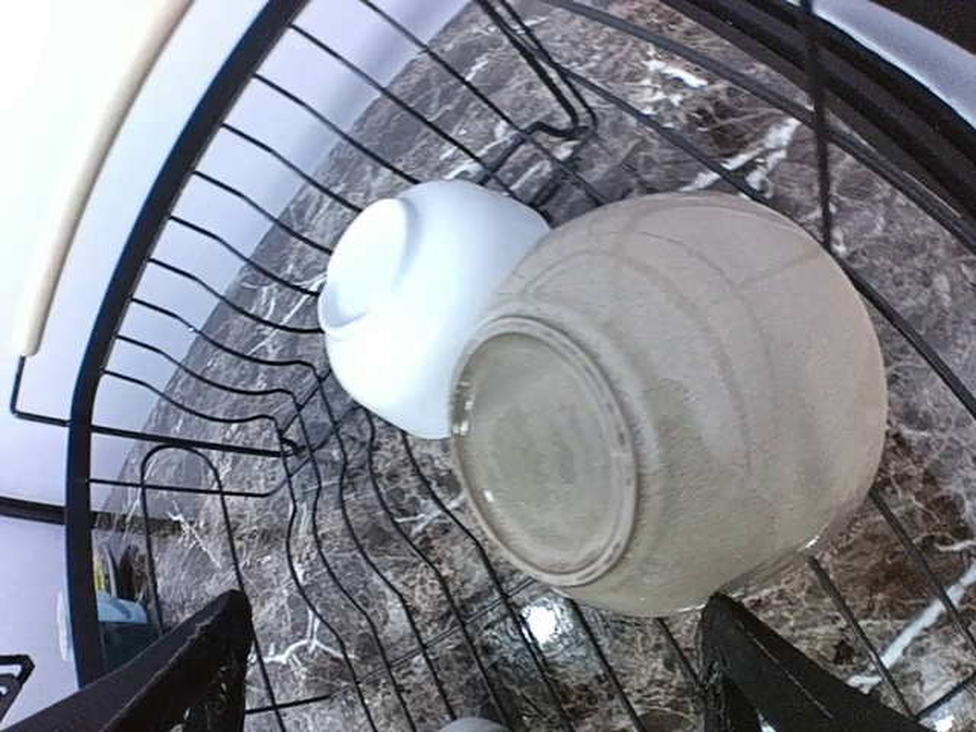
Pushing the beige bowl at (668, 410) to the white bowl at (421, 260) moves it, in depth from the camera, farther
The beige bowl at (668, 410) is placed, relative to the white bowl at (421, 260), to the right in this shot.
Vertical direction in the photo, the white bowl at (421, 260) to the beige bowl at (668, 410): down.
